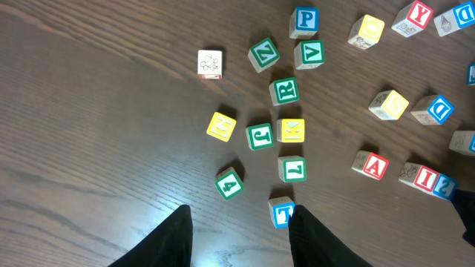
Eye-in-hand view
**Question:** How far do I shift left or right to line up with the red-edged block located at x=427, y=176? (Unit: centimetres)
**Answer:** Right 25.9 centimetres.

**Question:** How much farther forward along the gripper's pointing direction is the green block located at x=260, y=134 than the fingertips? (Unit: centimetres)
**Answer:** 20.7 centimetres.

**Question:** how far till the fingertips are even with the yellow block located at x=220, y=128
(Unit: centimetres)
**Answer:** 20.7 centimetres.

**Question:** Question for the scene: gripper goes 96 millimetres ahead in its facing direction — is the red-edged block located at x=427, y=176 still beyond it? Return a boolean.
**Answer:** True

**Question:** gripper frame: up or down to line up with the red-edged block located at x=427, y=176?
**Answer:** Down.

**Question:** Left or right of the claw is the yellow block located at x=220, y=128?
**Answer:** Left.

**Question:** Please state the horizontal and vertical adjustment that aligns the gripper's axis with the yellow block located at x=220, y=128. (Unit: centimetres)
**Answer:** Left 2.4 centimetres, then down 5.7 centimetres.

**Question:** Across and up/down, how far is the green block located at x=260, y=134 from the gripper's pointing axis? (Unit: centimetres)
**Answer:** Right 2.7 centimetres, then down 6.5 centimetres.

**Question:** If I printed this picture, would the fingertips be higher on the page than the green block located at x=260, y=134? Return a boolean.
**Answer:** False.

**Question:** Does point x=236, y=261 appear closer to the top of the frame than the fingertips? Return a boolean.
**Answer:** False.

